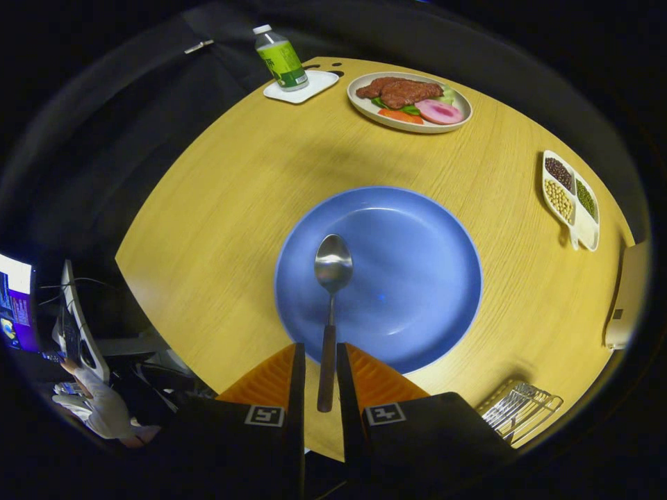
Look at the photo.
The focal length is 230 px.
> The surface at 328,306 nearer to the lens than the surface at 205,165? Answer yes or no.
yes
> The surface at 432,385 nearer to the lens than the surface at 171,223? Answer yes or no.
yes
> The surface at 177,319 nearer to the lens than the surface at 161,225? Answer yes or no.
yes
